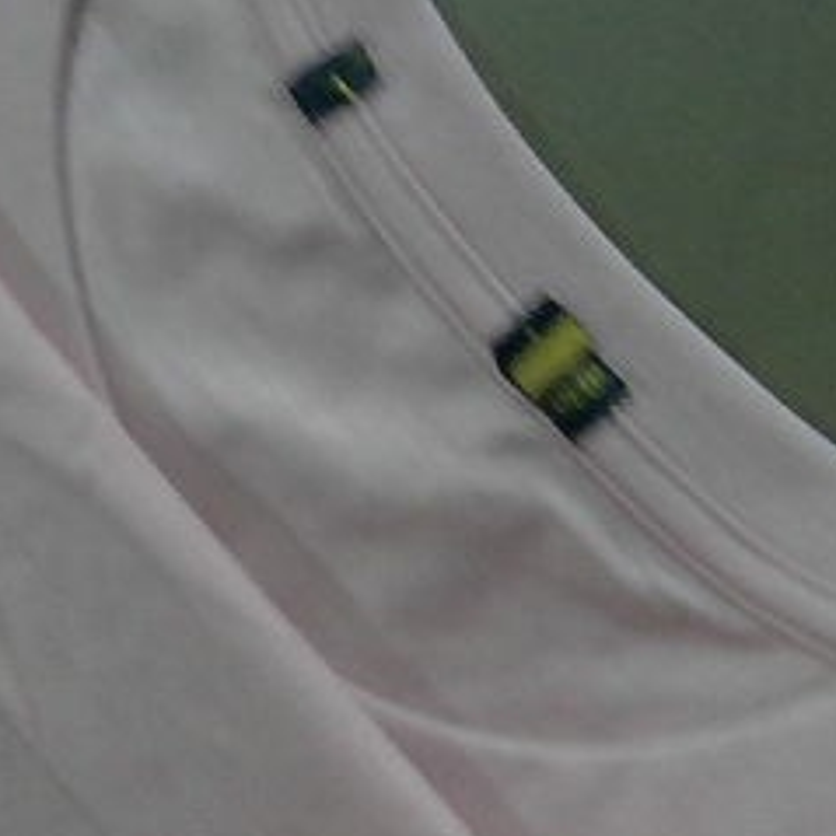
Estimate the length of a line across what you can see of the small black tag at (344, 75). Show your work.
Actual size ~ 1.3 cm
Endpoints: (297, 106), (371, 59)
Size in the image = sqrt((371 - 297)**2 + (106 - 59)**2) = 88 px
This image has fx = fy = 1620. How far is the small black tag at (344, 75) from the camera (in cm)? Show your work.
Distance from the camera = focal length * actual size / size in the image = 1620 * 1.3 / 88 = 23.9 cm
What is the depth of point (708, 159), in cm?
22.1
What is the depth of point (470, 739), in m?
0.22
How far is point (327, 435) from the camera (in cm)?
23.0
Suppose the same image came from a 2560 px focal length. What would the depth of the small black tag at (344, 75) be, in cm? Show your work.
Distance from the camera = focal length * actual size / size in the image = 2560 * 1.3 / 88 = 37.8 cm
